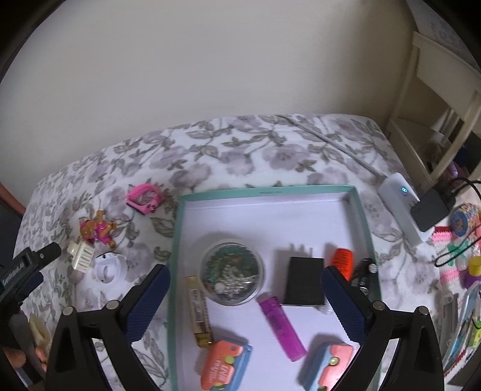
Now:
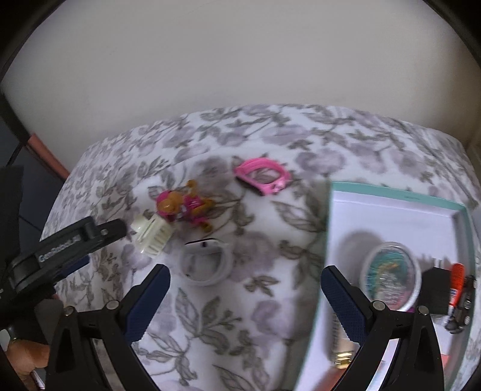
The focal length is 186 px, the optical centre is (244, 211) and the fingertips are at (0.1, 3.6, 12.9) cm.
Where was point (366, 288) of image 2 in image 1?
[202, 279]
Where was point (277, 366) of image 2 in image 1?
[165, 345]
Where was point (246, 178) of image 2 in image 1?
[131, 203]
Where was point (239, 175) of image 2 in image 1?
[127, 201]
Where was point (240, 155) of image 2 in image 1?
[133, 182]
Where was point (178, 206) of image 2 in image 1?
[91, 231]
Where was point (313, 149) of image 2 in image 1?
[185, 167]
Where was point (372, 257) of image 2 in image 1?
[208, 254]
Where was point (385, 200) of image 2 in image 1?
[244, 200]
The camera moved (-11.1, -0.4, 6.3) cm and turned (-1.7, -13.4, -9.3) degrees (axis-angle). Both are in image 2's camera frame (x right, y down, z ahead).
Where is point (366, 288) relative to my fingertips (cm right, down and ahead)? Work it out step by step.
In image 1: (202, 279)
Lens distortion: too large to triangulate
Estimated depth ~ 11.9 cm
Right of the camera ~ 10.1 cm
Down from the camera ~ 6.3 cm
From the fingertips = (right, down, depth) - fingertips = (10.1, 6.3, 11.9) - (0.1, 3.6, 12.9) = (10.0, 2.7, -1.0) cm
Between the fingers? no
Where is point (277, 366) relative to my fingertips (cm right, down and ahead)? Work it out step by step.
In image 1: (165, 345)
Lens distortion: too large to triangulate
Estimated depth ~ 13.1 cm
Right of the camera ~ 3.2 cm
Down from the camera ~ 15.0 cm
From the fingertips = (right, down, depth) - fingertips = (3.2, 15.0, 13.1) - (0.1, 3.6, 12.9) = (3.1, 11.4, 0.2) cm
Between the fingers? no
